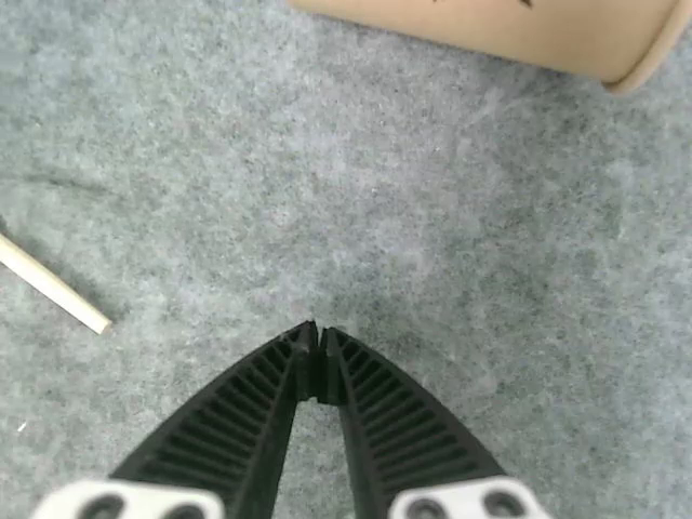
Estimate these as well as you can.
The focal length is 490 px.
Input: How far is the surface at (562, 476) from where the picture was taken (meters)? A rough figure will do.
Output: 0.13 meters
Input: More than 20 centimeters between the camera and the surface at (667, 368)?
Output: no
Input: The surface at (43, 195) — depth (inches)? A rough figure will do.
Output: 5 inches
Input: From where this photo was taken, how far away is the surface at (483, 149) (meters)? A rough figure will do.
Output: 0.14 meters
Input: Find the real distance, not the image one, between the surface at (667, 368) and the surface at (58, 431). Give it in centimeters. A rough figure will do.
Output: 17 centimeters
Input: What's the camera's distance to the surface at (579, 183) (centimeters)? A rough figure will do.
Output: 14 centimeters
